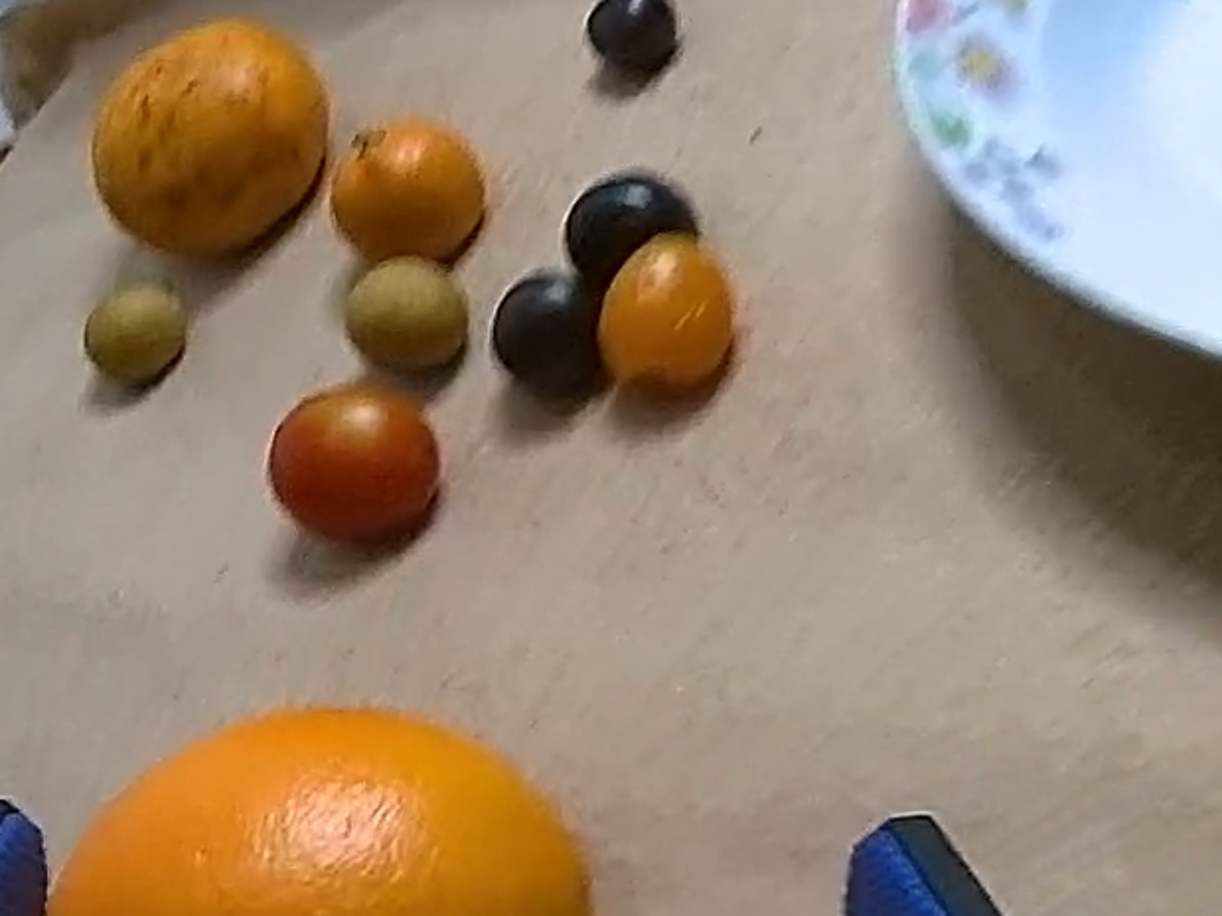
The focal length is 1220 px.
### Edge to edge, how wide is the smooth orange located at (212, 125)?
0.070 m

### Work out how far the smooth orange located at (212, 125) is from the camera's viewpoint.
0.309 m

